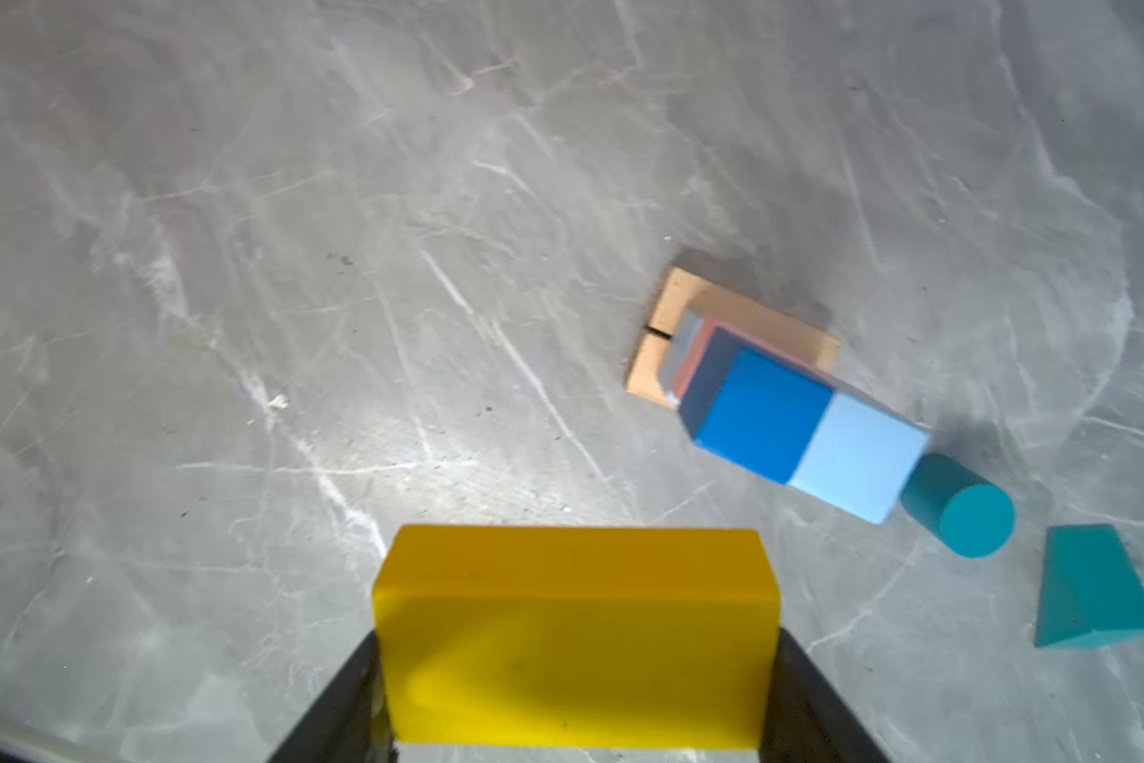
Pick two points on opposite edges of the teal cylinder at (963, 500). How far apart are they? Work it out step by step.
Actual size ~ 2.8 cm
Opposite edges: (940, 539), (979, 476)
Size in the image = sqrt((979 - 940)**2 + (539 - 476)**2) = 74 px
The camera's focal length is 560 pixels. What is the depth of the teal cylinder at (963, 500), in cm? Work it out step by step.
Depth = focal length * actual size / size in the image = 560 * 2.8 / 74 = 21.2 cm
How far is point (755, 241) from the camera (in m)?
0.24
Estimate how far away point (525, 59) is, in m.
0.23
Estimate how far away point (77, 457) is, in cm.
25.5
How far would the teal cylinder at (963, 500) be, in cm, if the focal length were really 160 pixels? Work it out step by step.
Depth = focal length * actual size / size in the image = 160 * 2.8 / 74 = 6.1 cm
